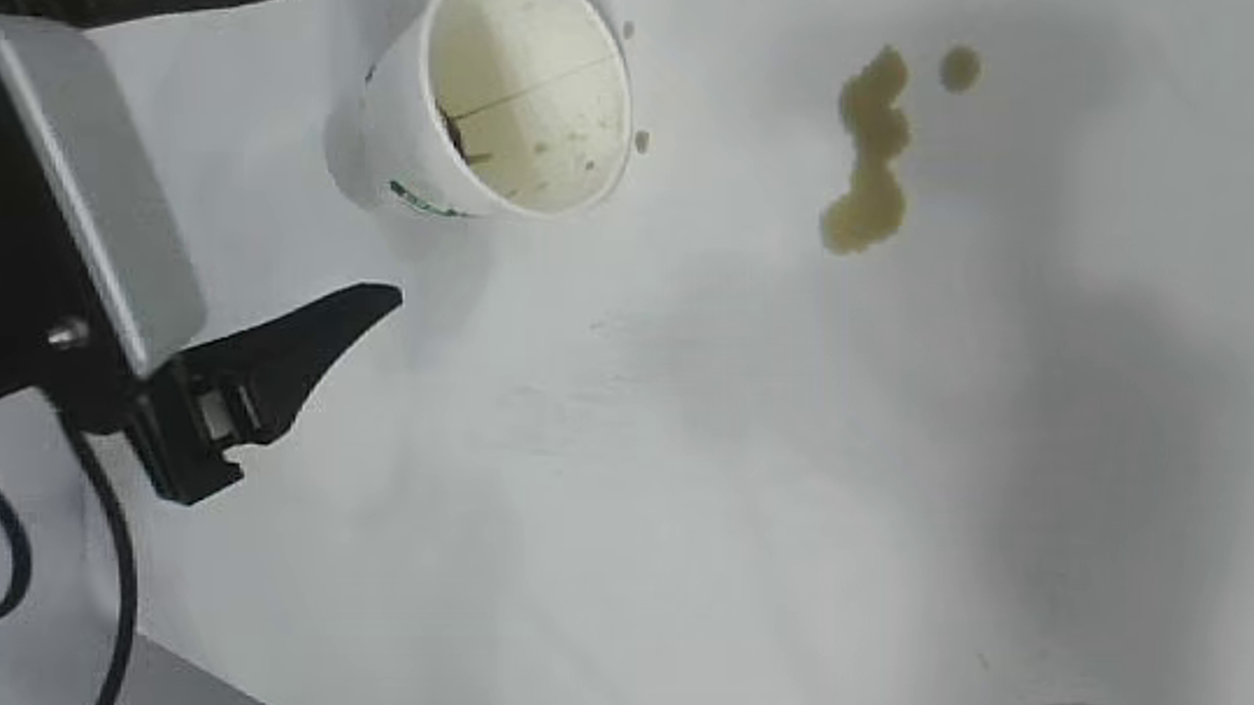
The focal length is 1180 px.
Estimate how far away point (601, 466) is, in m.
0.47
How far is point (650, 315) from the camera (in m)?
0.44
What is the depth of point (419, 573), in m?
0.57
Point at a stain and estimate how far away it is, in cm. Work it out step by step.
Position in the image: (866, 215)
Opposite edges: (861, 249), (872, 61)
Size in pixels = √((872 − 861)² + (249 − 61)²) = 188 px
Physical size ≈ 5.7 cm
Distance from the camera = focal length × physical size ÷ size in pixels = 1180 × 5.7 ÷ 188 = 35.8 cm
